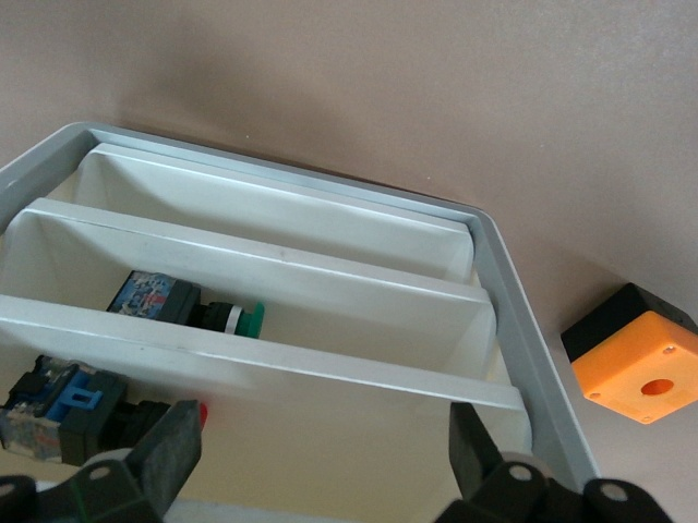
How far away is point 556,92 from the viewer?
0.25m

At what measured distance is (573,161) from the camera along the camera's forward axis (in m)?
0.28

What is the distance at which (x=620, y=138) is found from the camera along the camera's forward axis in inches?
10.34

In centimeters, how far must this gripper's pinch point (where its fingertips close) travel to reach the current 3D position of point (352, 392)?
2.1

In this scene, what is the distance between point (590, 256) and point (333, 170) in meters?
0.21

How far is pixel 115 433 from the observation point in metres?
0.18

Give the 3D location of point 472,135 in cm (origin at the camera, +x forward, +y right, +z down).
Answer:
(26.9, 7.7, -8.3)

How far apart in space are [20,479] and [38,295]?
159 millimetres

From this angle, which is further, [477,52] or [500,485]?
[477,52]

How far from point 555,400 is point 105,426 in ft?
0.64

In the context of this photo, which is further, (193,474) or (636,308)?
(636,308)

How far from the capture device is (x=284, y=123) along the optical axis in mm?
273

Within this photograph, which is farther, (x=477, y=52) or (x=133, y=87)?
(x=133, y=87)

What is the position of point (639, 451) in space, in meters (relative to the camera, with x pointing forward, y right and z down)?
(0.475, 0.326, 0.211)

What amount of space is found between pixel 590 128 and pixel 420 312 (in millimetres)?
157

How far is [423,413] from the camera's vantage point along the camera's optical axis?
7.38 inches

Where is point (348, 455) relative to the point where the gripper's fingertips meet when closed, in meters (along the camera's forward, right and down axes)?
(0.049, 0.008, 0.034)

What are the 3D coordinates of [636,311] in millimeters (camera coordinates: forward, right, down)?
(320, 217, 34)

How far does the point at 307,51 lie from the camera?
0.24 metres

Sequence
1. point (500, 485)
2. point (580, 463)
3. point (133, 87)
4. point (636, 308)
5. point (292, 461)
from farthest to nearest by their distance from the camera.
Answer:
1. point (636, 308)
2. point (133, 87)
3. point (292, 461)
4. point (580, 463)
5. point (500, 485)

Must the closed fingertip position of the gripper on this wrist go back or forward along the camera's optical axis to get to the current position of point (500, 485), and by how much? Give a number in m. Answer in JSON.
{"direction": "back", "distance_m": 0.063}

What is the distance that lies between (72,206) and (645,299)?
0.39m

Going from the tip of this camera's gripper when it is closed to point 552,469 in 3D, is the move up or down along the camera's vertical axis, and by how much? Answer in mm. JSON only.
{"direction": "down", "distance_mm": 20}

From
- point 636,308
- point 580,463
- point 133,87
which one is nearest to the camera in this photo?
point 580,463

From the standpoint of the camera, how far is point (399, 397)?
0.594ft

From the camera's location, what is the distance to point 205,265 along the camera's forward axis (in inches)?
9.01
